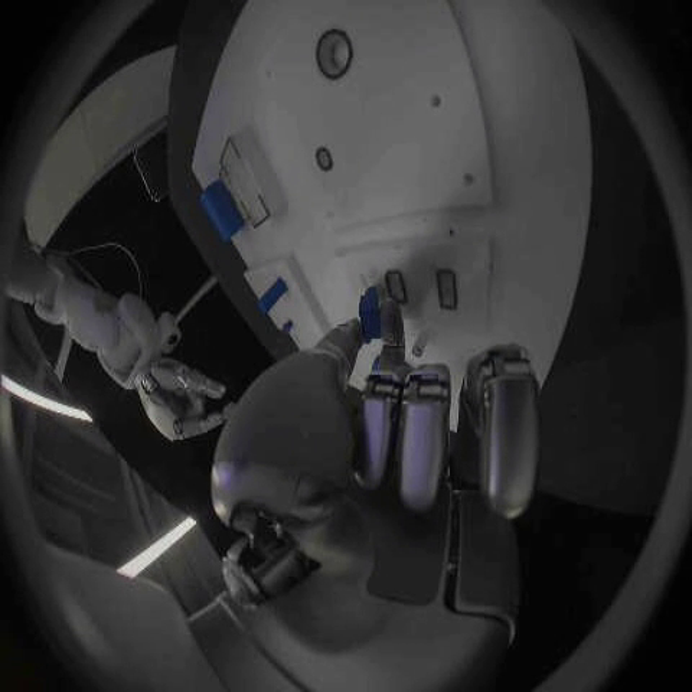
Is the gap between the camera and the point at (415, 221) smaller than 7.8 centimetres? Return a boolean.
False

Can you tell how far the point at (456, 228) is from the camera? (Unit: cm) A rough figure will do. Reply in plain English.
The point at (456, 228) has a depth from the camera of 9 centimetres.

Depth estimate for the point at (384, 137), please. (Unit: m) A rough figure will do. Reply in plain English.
The distance from the camera to the point at (384, 137) is 0.07 metres.

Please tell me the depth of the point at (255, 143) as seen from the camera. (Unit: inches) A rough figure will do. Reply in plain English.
The estimated depth of the point at (255, 143) from the camera is 5 inches.

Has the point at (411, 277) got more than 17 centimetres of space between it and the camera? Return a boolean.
False

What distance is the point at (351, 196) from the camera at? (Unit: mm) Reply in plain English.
The point at (351, 196) appears at a camera distance of 109 millimetres.

